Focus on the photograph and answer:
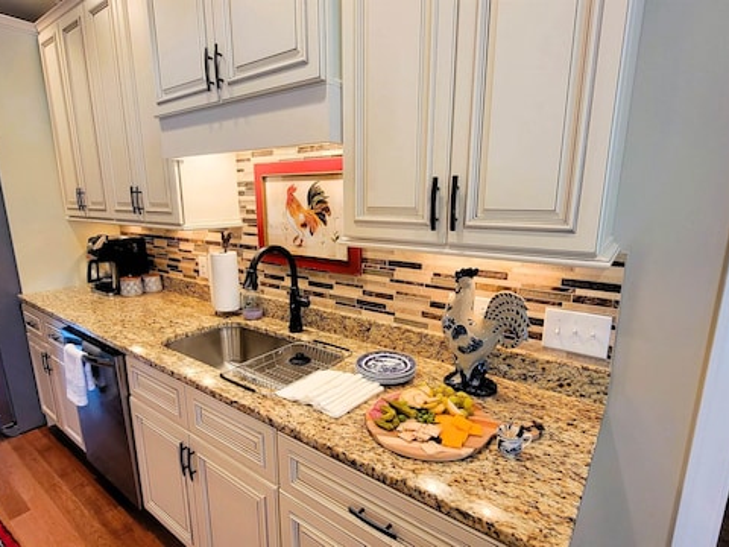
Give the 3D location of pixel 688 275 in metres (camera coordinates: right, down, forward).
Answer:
(0.81, 0.01, 1.01)

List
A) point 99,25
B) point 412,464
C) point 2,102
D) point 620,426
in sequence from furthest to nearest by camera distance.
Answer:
point 2,102 > point 99,25 > point 620,426 > point 412,464

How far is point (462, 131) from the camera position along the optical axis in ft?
3.14

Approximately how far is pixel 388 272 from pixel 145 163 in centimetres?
129

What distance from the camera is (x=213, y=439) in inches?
50.7

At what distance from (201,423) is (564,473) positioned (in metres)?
1.09

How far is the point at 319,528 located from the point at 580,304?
3.10 ft

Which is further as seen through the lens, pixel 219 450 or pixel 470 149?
pixel 219 450

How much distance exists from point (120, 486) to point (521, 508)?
1.84 m

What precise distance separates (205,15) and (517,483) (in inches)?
64.6

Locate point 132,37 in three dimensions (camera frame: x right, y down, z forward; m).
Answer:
(-1.02, -1.03, 1.69)

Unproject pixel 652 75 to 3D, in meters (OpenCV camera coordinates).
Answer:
(0.70, -0.49, 0.98)

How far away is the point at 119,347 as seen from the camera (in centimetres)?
155

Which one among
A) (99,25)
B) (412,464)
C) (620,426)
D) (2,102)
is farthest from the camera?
(2,102)

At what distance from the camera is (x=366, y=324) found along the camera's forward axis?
1564 mm

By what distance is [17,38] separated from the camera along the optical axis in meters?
2.17

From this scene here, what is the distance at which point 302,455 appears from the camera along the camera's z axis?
3.37 ft

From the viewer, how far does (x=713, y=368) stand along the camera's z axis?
997 mm

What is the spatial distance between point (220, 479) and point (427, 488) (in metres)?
0.82

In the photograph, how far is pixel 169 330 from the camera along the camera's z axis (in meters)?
1.71

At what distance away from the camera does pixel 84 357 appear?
170cm

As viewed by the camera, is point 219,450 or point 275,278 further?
point 275,278

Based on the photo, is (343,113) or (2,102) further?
(2,102)
